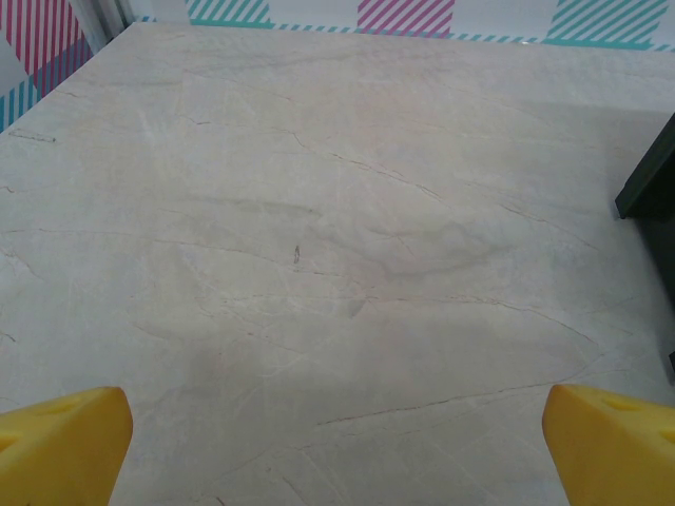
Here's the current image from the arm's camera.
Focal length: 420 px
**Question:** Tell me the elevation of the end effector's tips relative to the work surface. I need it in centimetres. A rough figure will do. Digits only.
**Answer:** 6

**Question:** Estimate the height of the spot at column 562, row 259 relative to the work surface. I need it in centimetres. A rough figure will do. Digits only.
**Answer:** 0

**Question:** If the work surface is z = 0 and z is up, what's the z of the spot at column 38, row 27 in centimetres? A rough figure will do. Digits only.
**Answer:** 2

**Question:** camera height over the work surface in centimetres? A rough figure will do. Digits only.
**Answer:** 16

